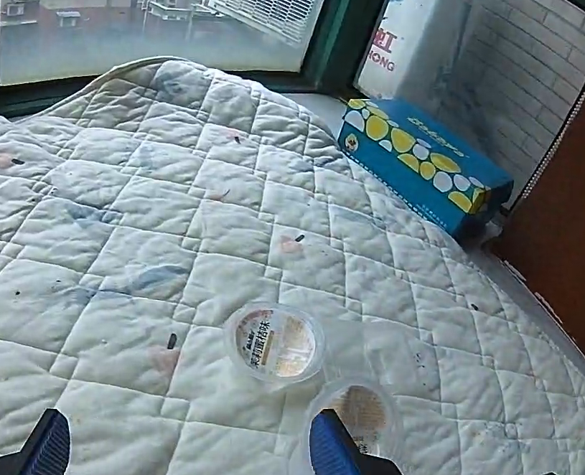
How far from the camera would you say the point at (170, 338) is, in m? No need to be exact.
0.29 m
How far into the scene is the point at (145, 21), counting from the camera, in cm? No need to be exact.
56 cm
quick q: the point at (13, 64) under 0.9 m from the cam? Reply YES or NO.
YES
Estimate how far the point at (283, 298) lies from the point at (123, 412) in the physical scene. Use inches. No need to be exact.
7 in
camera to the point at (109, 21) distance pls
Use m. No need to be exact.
0.52 m
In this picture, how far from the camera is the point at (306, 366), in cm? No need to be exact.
28 cm
